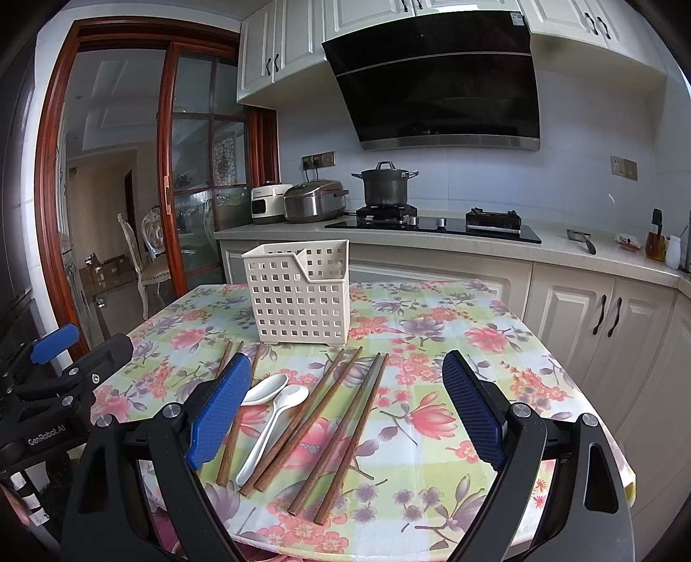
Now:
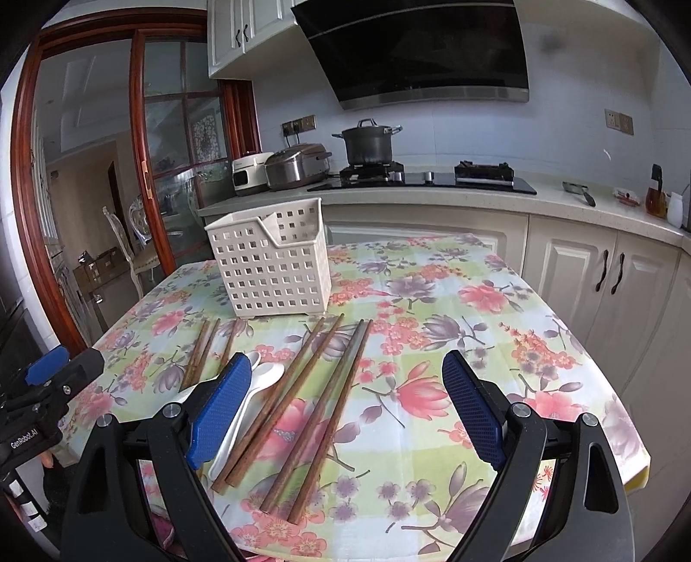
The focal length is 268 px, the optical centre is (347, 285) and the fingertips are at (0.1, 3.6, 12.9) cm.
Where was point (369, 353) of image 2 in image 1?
[386, 383]
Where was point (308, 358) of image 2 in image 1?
[331, 384]
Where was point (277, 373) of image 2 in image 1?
[303, 395]
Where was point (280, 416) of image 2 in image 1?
[306, 432]
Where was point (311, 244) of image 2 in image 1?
[340, 283]
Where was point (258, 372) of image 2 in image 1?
[286, 392]
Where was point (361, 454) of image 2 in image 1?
[379, 466]
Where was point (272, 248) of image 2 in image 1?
[304, 282]
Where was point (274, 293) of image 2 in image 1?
[300, 323]
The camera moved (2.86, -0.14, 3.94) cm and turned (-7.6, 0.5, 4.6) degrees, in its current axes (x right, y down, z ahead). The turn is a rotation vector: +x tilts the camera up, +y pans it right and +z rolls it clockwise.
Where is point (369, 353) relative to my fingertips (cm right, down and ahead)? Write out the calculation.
Same point in image 1: (386, 383)
Lens distortion: too large to triangulate
Depth by eye ≈ 29.0 cm
Right of the camera ≈ 2.5 cm
Down from the camera ≈ 7.5 cm
From the fingertips = (right, down, depth) − fingertips = (2.5, 7.5, 29.0) − (0.1, 3.6, 12.9) = (2.4, 3.9, 16.1) cm
Is that point where the fingertips would close? no
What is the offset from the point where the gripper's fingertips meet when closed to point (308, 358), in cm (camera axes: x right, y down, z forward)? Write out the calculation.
Same point in image 1: (331, 384)
Lens distortion: small
Corrected for the turn = (331, 384) rotated by (7.6, -0.5, -4.6) degrees = (336, 346)
Disparity in x = 336 − 308 = 28 px
Pixels from centre = 336 − 347 = -11 px
Depth = (focal length × move right − pixels from centre × move ahead) ÷ disparity = (268 × 2.86 − (-11) × 3.94) ÷ 28 = (766.48 − (-43.34)) ÷ 28 = 809.82 ÷ 28 = 28.9 cm
Right of the camera ≈ -4.3 cm
Down from the camera ≈ 8.1 cm
From the fingertips = (right, down, depth) − fingertips = (-4.3, 8.1, 28.9) − (0.1, 3.6, 12.9) = (-4.4, 4.5, 16.0) cm
Is that point where the fingertips would close? no
